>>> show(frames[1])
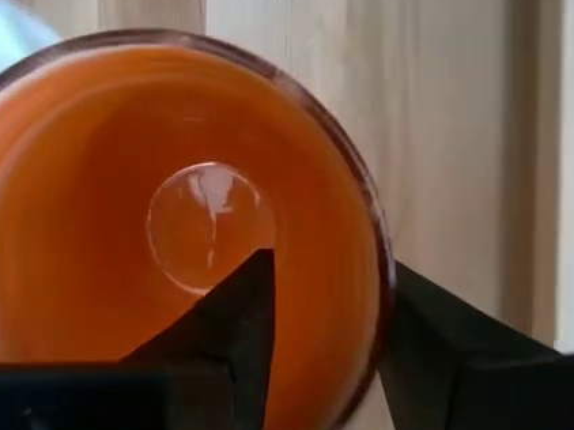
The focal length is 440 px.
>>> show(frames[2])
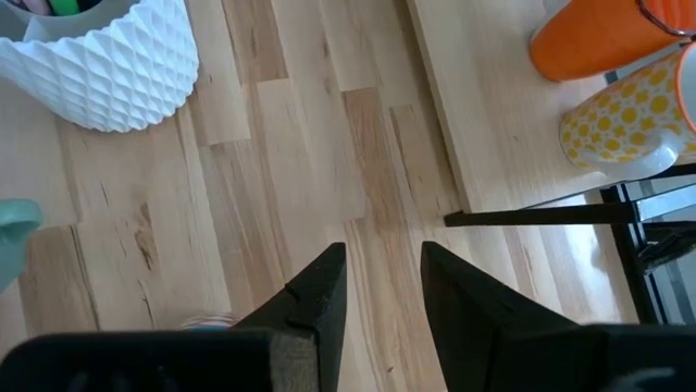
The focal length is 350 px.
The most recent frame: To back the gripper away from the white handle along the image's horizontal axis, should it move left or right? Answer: left
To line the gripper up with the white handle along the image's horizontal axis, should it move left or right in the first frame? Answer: left
